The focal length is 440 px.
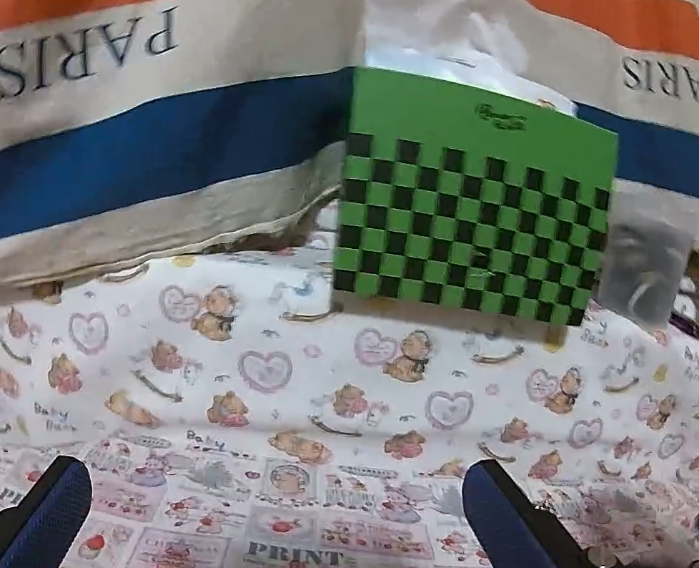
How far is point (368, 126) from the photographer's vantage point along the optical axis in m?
0.23

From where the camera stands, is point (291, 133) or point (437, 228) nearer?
point (437, 228)

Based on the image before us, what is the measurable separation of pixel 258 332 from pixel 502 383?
0.17m

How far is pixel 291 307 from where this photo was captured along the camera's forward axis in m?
0.28

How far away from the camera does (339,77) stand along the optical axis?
0.953 ft

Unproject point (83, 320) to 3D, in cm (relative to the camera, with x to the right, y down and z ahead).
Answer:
(-18.6, 2.2, 26.8)

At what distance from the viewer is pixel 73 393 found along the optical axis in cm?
27.7

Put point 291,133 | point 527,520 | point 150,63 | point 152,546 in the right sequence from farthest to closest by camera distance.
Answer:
point 291,133 > point 150,63 > point 152,546 > point 527,520

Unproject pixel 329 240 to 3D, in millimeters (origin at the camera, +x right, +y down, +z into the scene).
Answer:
(-16, -35, 346)

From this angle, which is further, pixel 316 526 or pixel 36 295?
pixel 36 295

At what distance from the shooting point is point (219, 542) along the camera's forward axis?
205 mm

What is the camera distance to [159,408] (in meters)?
0.29

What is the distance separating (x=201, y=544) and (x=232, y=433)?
102 millimetres

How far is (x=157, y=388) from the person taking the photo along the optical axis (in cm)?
28.6

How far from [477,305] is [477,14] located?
21.5 cm

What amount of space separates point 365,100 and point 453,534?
0.882 ft

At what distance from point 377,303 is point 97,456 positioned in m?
0.23

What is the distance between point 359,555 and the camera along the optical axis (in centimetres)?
21.6

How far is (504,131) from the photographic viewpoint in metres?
0.23

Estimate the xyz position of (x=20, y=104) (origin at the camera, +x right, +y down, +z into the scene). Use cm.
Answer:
(-19.0, -11.8, 19.5)

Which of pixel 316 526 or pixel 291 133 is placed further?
pixel 291 133

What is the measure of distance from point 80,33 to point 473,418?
0.37 metres

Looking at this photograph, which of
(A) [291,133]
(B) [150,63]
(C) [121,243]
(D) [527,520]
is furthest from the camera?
(A) [291,133]
